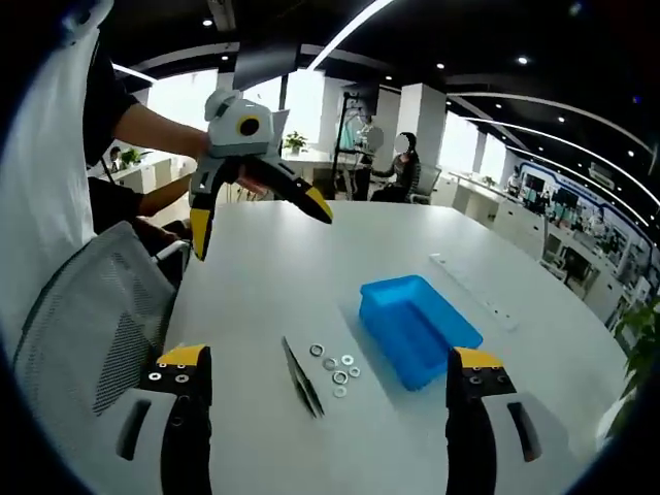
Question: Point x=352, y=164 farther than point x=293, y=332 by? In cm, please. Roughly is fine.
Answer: ~188 cm

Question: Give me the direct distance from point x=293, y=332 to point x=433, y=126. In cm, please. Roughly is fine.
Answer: ~462 cm

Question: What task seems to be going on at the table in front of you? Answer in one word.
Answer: Sorting

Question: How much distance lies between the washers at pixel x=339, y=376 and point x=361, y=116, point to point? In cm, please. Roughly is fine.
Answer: ~203 cm

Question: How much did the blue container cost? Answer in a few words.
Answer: Can't tell from the photo

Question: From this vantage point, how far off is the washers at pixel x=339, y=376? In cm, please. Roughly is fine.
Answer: ~23 cm

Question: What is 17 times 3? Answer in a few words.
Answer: It's 51

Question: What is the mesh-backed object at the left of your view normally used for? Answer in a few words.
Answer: Sitting on

